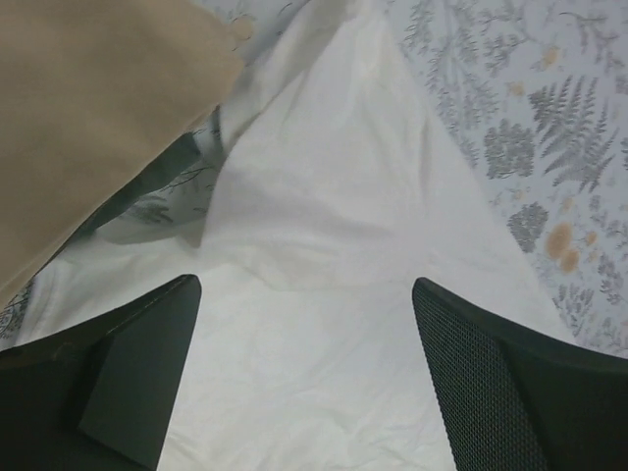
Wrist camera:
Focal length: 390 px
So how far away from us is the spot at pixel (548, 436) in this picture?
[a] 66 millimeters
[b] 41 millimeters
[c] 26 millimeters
[a] 66 millimeters
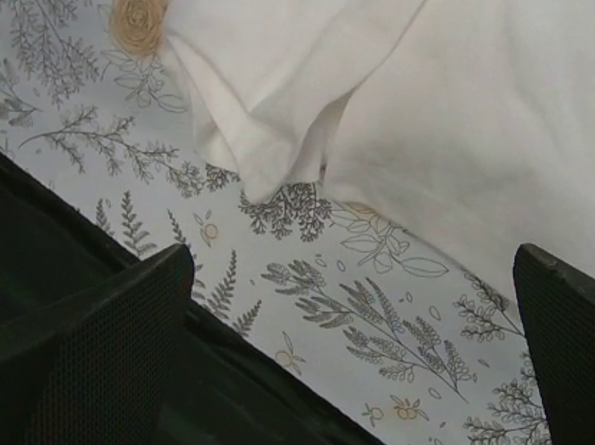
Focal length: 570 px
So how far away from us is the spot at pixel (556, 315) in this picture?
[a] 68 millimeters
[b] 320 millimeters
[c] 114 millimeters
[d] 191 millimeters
[c] 114 millimeters
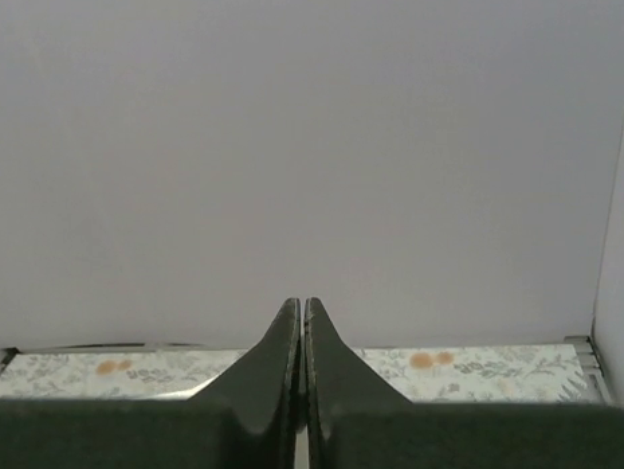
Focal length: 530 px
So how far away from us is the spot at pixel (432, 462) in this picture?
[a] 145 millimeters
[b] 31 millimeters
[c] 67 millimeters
[b] 31 millimeters
